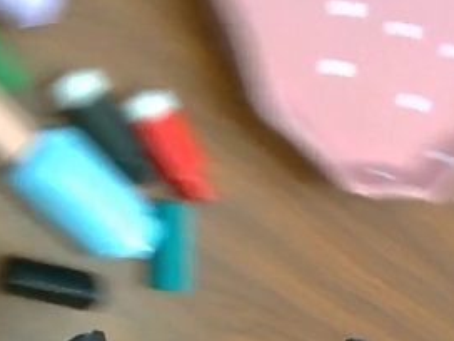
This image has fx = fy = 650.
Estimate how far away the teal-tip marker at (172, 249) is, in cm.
22.4
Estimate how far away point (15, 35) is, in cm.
19.2
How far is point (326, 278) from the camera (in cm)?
27.9
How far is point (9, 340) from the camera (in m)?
0.198
